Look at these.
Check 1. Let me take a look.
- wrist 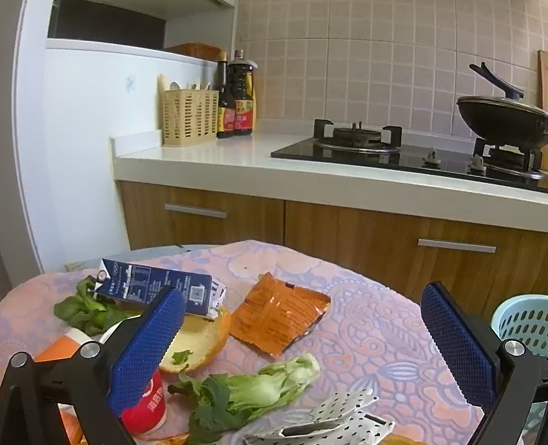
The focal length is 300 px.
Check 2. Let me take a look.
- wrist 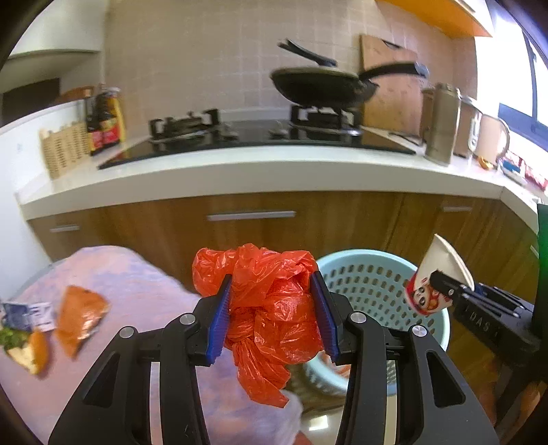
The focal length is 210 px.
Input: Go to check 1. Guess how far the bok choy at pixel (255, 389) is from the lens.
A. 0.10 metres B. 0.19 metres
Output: B.
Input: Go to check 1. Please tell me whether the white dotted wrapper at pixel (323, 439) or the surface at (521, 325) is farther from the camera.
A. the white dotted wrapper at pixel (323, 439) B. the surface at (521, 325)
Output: B.
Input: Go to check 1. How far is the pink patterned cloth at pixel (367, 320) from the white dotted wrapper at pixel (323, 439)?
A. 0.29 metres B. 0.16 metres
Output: B.
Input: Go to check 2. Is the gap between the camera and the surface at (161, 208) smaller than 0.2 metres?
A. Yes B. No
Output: B.
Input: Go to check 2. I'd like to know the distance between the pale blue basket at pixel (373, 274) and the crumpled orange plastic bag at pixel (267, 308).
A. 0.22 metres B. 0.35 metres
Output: B.
